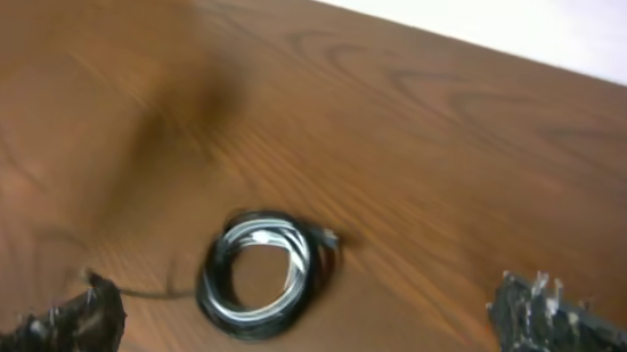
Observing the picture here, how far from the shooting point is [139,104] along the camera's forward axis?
59.2cm

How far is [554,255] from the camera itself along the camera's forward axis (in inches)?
12.97

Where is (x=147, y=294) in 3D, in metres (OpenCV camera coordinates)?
(-0.179, 0.128, 0.390)

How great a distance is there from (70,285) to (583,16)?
2.129ft

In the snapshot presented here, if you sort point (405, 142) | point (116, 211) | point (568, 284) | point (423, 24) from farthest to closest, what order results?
point (423, 24), point (116, 211), point (405, 142), point (568, 284)

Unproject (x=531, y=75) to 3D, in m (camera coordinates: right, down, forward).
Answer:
(0.262, -0.120, 0.453)

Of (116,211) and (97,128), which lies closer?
(116,211)

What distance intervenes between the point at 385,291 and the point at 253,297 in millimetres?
129

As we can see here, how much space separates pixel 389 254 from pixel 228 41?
474 millimetres

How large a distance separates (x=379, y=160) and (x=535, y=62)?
235mm

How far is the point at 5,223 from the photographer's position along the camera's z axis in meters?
0.500

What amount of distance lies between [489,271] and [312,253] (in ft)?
0.522

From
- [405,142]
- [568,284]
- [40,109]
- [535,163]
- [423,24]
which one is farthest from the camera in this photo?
[40,109]

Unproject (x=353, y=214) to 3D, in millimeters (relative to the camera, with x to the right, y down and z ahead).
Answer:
(43, 41, 395)

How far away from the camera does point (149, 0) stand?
80.7 cm

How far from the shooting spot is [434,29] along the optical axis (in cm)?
54.5

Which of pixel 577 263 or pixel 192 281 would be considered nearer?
pixel 577 263

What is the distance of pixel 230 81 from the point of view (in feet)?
1.881

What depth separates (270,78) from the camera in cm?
55.8

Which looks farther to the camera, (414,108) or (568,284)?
(414,108)

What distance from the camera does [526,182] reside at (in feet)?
1.231

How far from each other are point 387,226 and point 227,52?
417 millimetres

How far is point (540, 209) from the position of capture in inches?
14.04
